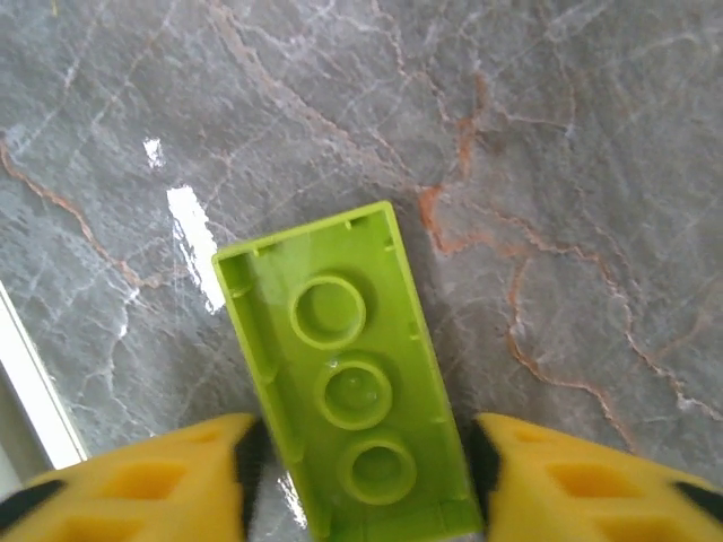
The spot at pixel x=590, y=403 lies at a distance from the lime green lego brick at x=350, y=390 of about 0.051 m.
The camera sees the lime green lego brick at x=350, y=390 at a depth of 0.085 m.
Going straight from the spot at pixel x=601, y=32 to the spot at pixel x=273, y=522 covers 0.121 m.
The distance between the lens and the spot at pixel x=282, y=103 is 0.084 m.
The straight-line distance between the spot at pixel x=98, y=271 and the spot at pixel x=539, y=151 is 0.091 m.
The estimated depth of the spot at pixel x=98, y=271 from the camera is 0.089 m.
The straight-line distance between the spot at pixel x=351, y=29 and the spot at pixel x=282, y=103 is 0.019 m.
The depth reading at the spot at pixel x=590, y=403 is 0.093 m.
